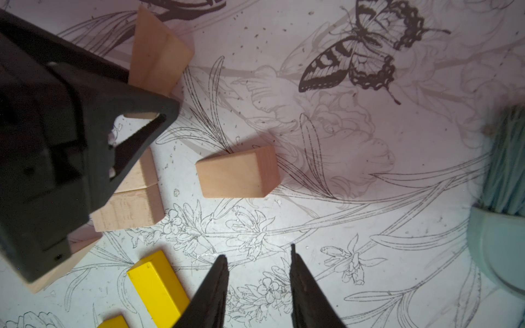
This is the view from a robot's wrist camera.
Q1. Viewed upside down, would the yellow bar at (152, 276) look lower in the photo than the small beige block at (239, 174)?
Options: yes | no
A1. no

Q2. If someone who confuses left with right were asked to point at the object on the left here, which would they point at, the small beige block at (239, 174) or the yellow bar?
Options: the yellow bar | the small beige block
A2. the small beige block

Q3. Which side of the frame, right or left, holds the yellow bar?
Options: right | left
A3. left

Q4. If this photo were flipped upside down, would the small beige block at (239, 174) appear above the yellow bar?
Options: yes | no
A4. no

